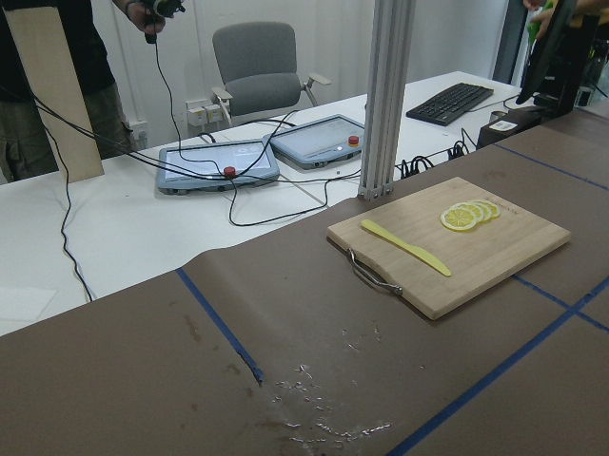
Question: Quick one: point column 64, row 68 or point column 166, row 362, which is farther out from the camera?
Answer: point column 64, row 68

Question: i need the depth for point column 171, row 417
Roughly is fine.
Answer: 469 mm

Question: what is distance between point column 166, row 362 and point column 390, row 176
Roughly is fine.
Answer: 516 mm

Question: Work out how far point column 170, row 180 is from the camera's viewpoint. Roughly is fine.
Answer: 1058 mm

